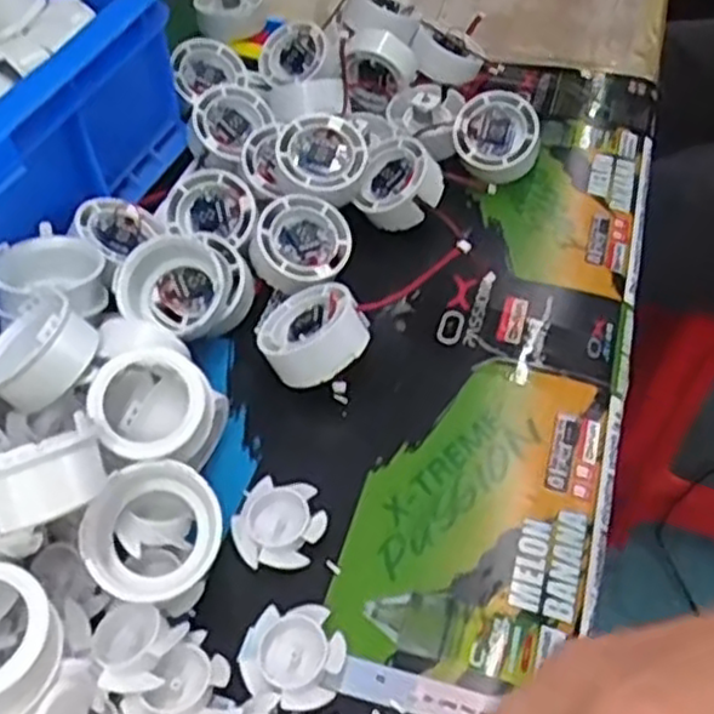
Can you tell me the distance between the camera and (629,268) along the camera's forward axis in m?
0.474

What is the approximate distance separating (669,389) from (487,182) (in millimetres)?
450

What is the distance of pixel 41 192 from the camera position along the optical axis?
452 mm

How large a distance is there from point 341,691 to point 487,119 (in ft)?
1.111

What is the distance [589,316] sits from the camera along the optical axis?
0.450 metres

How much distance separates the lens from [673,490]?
991 mm

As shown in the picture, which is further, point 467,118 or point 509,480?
point 467,118

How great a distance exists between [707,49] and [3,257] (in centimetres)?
76.0

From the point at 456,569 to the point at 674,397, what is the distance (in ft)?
1.908

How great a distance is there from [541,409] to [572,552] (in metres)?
0.072

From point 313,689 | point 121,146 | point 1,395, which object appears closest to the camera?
point 313,689

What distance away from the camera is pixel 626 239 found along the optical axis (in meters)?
0.485

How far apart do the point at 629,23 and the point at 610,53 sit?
5.1cm

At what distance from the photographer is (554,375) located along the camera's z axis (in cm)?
42.9

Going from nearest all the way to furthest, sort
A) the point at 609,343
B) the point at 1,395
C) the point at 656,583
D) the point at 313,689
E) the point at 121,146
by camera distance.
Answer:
the point at 313,689 < the point at 1,395 < the point at 609,343 < the point at 121,146 < the point at 656,583

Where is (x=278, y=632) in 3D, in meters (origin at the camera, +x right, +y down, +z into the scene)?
(-0.032, 0.112, 0.359)

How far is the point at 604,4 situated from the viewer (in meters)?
0.667

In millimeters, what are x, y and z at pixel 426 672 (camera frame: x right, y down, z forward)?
(29, 126, 351)

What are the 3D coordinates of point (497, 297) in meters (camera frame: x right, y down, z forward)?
(0.080, -0.034, 0.467)

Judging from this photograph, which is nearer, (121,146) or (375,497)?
(375,497)

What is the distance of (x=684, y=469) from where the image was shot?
4.094 ft

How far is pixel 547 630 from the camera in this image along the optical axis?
35.8 centimetres

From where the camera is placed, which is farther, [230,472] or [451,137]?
[451,137]
